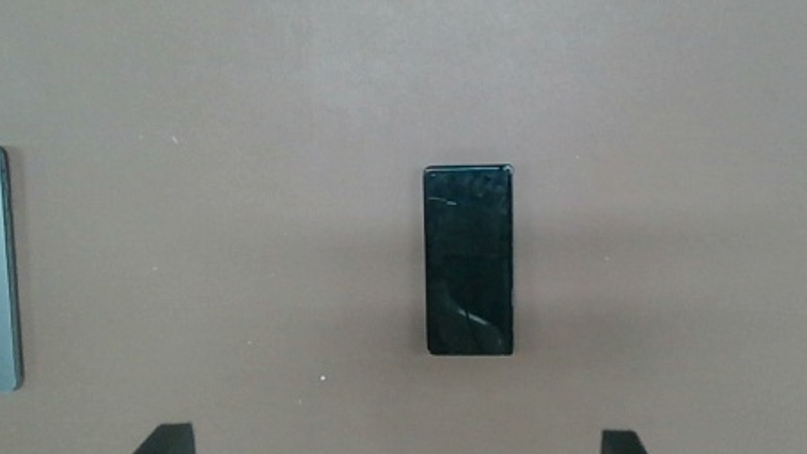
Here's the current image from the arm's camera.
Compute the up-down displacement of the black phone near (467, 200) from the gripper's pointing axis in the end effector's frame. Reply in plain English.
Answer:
Shift 10mm up to line up.
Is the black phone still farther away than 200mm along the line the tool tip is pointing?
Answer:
yes
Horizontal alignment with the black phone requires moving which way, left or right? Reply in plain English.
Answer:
Right for the black phone.
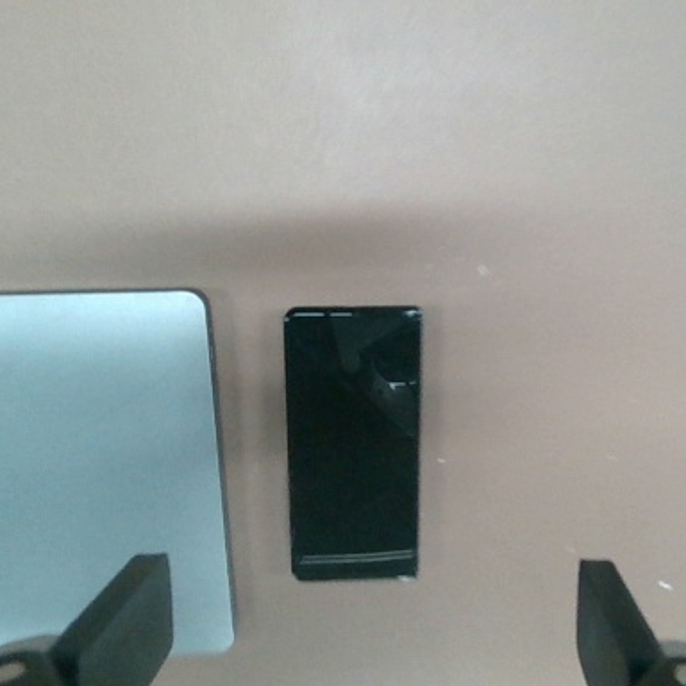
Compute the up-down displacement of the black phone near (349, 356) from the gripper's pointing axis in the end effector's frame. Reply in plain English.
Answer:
Shift 20mm up to line up.
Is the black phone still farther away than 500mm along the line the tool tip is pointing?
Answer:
no
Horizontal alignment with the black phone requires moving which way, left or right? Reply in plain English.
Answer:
Left for the black phone.
